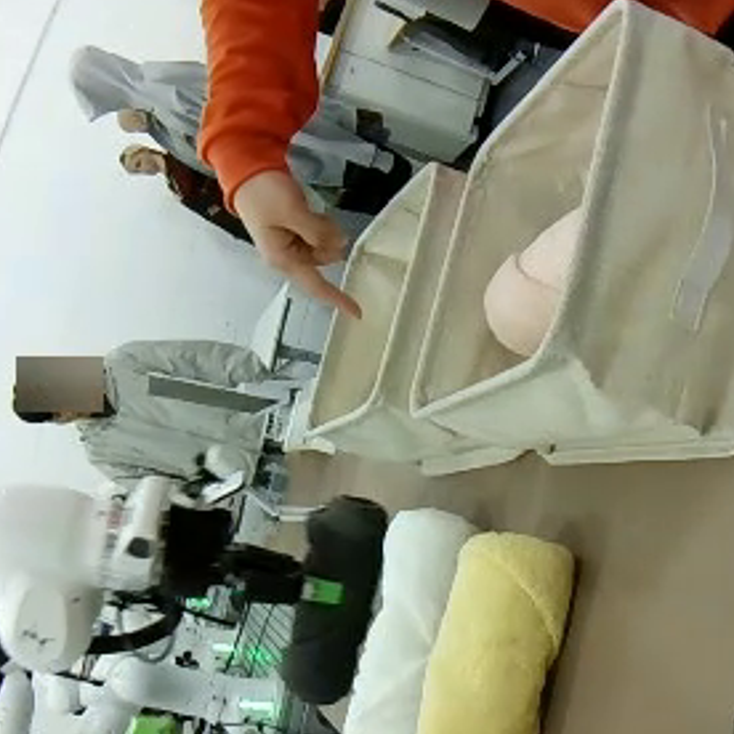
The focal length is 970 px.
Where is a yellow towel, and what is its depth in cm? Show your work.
Location: (501, 639)
Endpoints: (427, 681), (538, 707)
Size in the image = √((538 − 427)² + (707 − 681)²) = 114 px
True size ≈ 7.6 cm
Distance = focal length × true size ÷ size in the image = 970 × 7.6 ÷ 114 = 64.7 cm
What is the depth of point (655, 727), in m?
0.514
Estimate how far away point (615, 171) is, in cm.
44.4
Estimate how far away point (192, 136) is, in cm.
255.2
